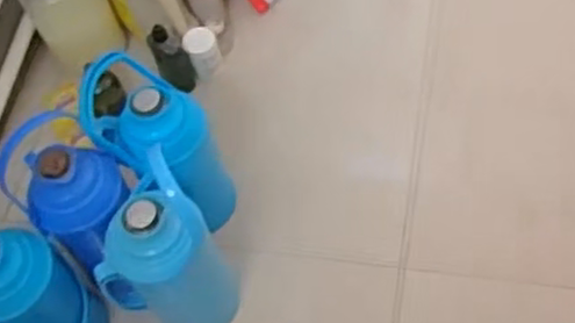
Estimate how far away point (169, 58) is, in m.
1.595
